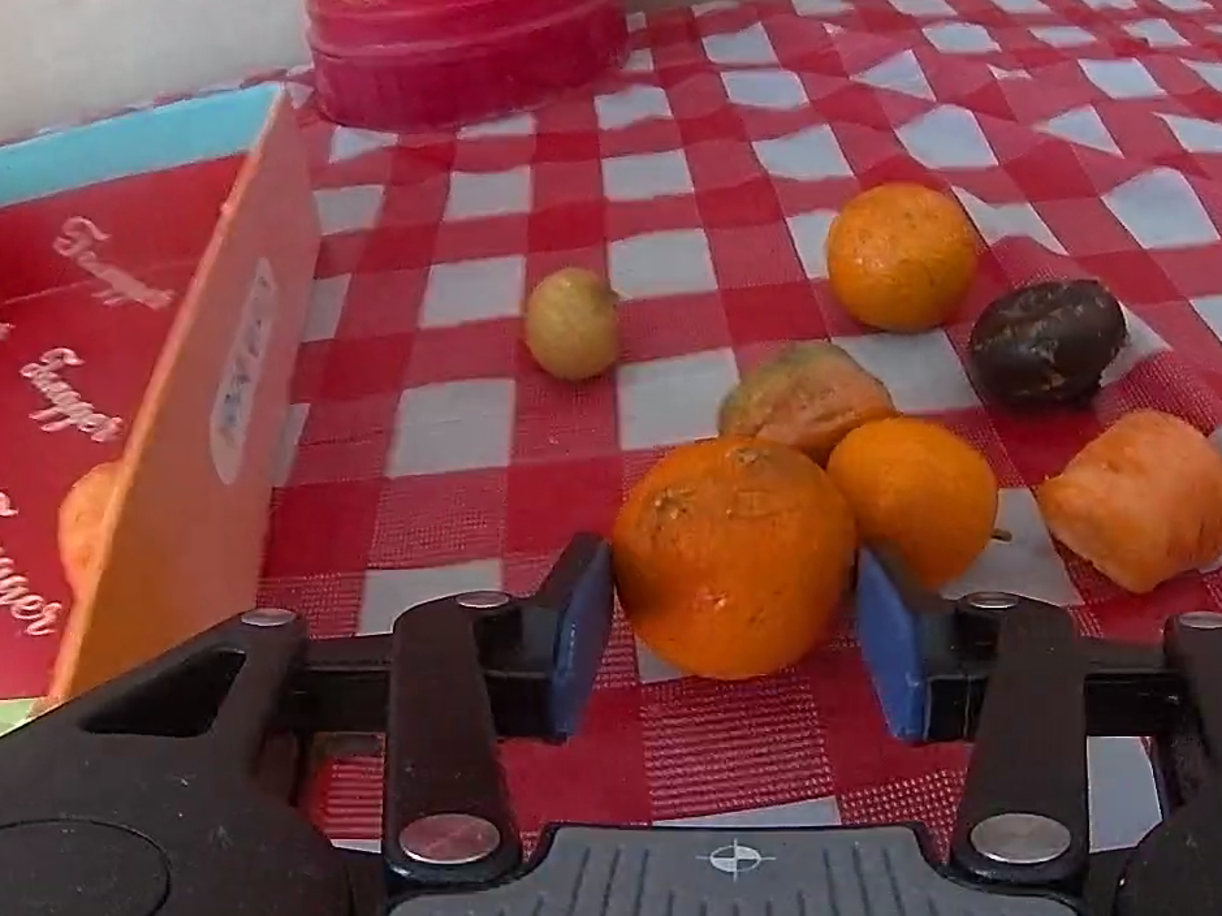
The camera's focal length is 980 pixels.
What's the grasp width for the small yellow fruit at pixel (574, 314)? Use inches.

Roughly 0.9 in.

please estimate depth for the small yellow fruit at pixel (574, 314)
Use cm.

Roughly 22.9 cm.

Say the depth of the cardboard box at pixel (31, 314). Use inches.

Roughly 10.7 in.

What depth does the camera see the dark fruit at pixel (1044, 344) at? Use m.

Roughly 0.204 m.

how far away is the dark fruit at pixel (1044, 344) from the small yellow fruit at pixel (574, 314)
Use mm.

Roughly 108 mm.

